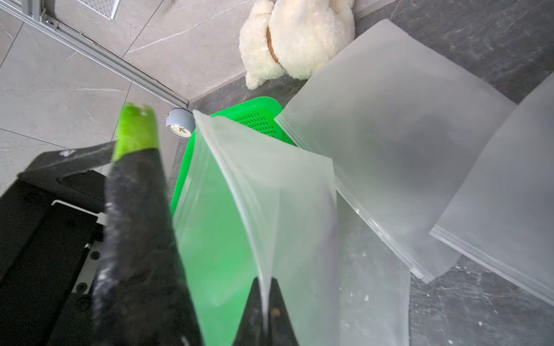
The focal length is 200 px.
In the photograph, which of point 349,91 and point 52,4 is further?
point 52,4

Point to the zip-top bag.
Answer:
[240,209]

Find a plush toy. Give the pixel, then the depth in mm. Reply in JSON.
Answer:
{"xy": [303, 36], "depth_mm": 293}

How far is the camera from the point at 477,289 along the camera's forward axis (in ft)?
0.66

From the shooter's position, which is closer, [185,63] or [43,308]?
[43,308]

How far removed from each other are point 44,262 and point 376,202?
0.27m

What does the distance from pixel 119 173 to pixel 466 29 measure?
1.258ft

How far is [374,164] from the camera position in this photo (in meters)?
0.24

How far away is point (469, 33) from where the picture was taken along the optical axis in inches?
10.11

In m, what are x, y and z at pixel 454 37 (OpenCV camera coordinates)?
(0.223, -0.160, 0.265)

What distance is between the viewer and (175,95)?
2.469ft

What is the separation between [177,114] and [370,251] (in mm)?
551

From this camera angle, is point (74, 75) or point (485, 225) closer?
point (485, 225)

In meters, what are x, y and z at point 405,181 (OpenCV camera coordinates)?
(0.138, 0.008, 0.226)

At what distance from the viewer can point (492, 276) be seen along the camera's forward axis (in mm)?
197

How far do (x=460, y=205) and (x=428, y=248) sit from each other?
2.01 inches

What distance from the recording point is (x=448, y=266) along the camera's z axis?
21.0 centimetres

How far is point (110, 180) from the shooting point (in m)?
0.07

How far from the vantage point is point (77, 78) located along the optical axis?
565 mm
